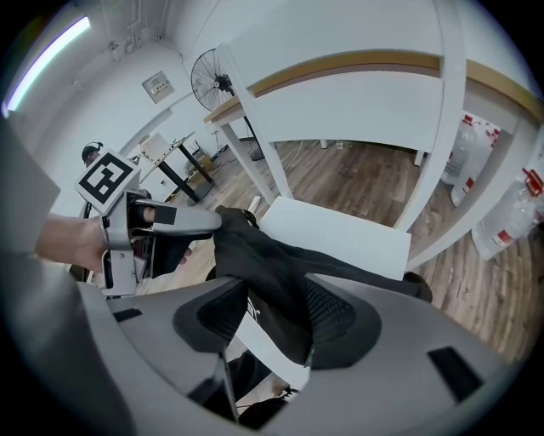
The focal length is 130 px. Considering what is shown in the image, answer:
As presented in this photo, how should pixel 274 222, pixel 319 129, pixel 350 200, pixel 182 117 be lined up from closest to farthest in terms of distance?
pixel 319 129
pixel 274 222
pixel 350 200
pixel 182 117

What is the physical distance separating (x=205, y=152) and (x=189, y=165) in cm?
55.3

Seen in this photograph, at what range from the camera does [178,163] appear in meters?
2.384

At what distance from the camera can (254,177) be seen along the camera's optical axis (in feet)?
2.637

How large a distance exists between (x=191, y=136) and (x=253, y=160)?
1.897 metres

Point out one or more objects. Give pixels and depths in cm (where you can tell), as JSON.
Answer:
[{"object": "bag", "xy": [267, 261]}, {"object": "seat", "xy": [340, 232], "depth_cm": 29.5}]

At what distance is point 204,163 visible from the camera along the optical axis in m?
2.515

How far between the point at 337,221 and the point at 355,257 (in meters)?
0.101

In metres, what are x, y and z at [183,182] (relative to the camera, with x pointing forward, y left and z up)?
(1.699, 1.376, 0.472)

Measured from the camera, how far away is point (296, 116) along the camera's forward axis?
0.195 metres

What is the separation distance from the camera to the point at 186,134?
90.40 inches

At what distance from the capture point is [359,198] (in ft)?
2.658

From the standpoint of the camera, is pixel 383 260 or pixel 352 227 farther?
pixel 352 227

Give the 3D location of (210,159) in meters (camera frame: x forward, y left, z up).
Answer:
(2.628, 1.435, 1.223)

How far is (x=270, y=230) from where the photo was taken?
0.386 metres

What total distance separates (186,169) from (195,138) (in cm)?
76.8

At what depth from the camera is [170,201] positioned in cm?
250.7

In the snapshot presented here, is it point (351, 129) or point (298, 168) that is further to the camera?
point (298, 168)
